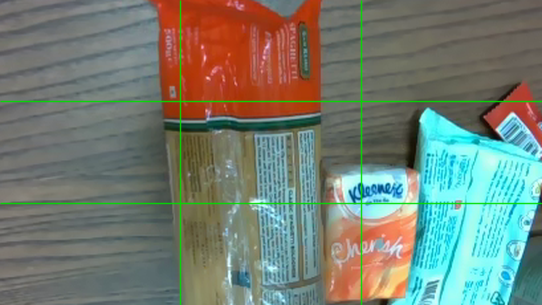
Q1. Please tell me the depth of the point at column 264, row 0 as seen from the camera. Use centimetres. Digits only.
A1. 23.0

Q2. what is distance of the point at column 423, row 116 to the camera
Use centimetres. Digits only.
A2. 23.4

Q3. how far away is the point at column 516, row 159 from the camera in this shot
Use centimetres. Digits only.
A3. 22.4

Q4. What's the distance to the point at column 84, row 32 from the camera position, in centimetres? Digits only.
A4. 22.1

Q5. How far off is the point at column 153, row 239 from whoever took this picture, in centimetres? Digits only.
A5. 23.9

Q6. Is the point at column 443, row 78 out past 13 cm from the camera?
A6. yes

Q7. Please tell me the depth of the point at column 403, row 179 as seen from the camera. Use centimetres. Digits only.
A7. 22.5

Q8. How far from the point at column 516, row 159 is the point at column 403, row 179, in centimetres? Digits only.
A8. 6.1

